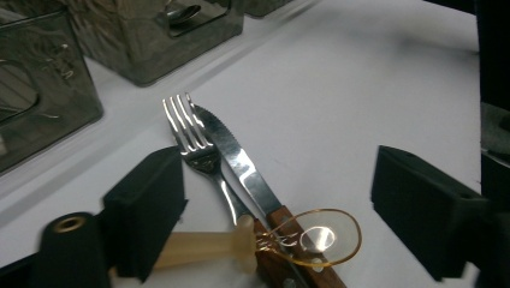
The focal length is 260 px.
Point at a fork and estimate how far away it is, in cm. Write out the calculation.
Pixel: (201, 155)
Endpoints: (192, 166), (218, 152)
Apparent size = sqrt((218 - 192)^2 + (166 - 152)^2) = 30 px
True size ≈ 2.0 cm
Distance = focal length * true size / apparent size = 260 * 2.0 / 30 = 17.3 cm
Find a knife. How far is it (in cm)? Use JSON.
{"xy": [229, 143], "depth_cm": 18.3}
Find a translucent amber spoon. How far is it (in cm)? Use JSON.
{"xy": [321, 243], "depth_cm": 13.9}
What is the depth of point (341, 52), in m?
0.304
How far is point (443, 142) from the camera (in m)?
0.219
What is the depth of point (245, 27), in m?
0.317
